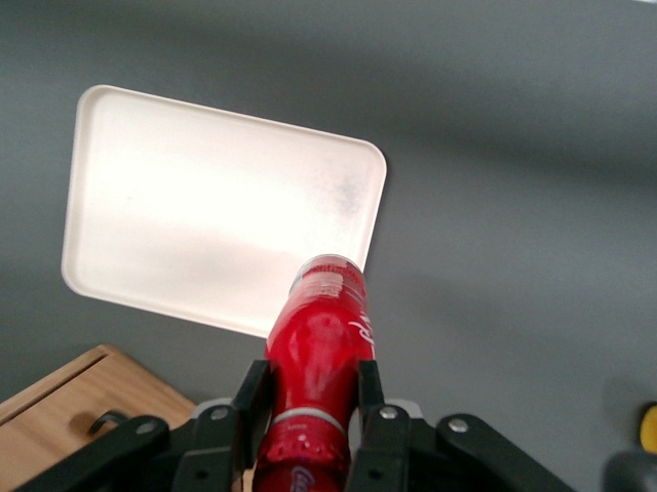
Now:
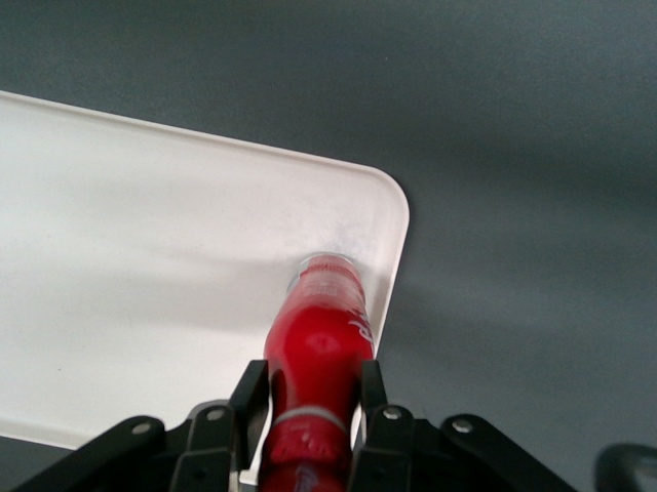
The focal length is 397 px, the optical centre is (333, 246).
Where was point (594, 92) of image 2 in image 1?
[495, 99]
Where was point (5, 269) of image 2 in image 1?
[143, 201]
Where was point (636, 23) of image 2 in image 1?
[517, 61]
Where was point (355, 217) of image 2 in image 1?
[355, 171]
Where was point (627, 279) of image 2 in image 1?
[521, 212]
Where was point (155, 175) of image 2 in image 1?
[237, 145]
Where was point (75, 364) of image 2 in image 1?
[180, 263]
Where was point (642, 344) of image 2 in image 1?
[533, 255]
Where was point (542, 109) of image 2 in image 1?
[465, 108]
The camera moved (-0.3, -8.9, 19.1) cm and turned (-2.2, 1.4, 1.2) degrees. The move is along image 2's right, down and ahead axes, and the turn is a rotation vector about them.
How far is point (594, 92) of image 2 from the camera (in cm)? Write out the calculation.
Same point in image 1: (495, 99)
Lens distortion: small
Corrected for the turn = (495, 99) rotated by (2.2, -1.4, -1.2) degrees = (483, 80)
Shift in x = 483 - 594 = -111 px
Pixels from centre = 483 - 333 = 150 px
Depth = (focal length * move right - pixels from centre * move ahead) / shift = (397 * (-0.3) - 150 * 19.1) / (-111) = (-119.1 - 2865) / (-111) = -2984.1 / (-111) = 26.9 cm
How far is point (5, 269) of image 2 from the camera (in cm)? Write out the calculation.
Same point in image 1: (143, 201)
Lens distortion: small
Corrected for the turn = (143, 201) rotated by (2.2, -1.4, -1.2) degrees = (129, 189)
Shift in x = 129 - 5 = 124 px
Pixels from centre = 129 - 333 = -204 px
Depth = (focal length * move right - pixels from centre * move ahead) / shift = (397 * (-0.3) - (-204) * 19.1) / 124 = (-119.1 - (-3896.4)) / 124 = 3777.3 / 124 = 30.5 cm
